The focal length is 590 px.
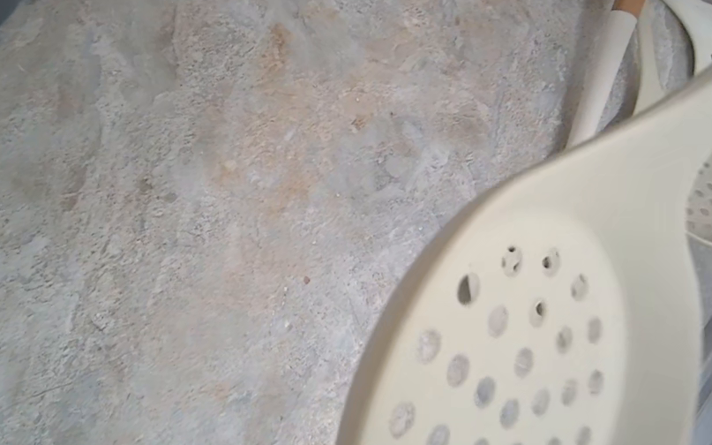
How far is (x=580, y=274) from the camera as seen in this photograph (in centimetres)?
13.0

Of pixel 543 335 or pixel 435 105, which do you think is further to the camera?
pixel 435 105

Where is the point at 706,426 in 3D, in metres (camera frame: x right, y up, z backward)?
(0.239, -0.128, -0.422)

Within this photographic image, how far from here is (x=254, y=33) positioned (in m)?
0.31

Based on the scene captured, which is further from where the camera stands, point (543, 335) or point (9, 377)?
point (9, 377)

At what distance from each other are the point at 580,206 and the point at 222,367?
8.79 inches

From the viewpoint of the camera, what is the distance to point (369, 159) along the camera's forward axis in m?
0.34

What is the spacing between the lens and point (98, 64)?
27.9 cm

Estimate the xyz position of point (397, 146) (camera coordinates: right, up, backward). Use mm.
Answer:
(24, 42, -342)

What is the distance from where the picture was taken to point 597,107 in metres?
0.39

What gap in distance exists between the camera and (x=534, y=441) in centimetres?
13.2

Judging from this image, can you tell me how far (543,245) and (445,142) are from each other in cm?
24.0

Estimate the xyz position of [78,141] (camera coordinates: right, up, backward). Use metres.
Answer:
(-0.131, 0.037, -0.276)

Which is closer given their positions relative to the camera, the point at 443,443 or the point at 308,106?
the point at 443,443

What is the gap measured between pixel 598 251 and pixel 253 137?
214 millimetres

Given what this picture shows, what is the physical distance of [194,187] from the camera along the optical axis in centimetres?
29.7

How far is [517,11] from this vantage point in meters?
0.38

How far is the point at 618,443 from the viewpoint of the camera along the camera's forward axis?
0.15 m

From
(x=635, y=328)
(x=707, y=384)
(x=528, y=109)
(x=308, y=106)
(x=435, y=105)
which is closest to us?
(x=635, y=328)

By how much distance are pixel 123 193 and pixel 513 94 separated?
0.24 m

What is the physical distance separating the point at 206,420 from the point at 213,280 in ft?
0.21

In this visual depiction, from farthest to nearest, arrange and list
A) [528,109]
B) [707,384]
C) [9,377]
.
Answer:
[707,384], [528,109], [9,377]

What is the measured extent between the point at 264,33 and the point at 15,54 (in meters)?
0.12
